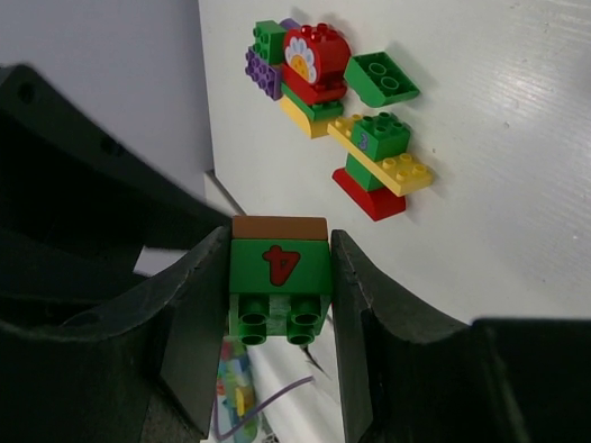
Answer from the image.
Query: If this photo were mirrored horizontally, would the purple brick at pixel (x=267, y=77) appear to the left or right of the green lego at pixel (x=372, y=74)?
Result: right
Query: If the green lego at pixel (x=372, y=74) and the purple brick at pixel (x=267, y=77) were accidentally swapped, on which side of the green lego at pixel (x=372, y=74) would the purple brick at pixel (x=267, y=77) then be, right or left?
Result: right
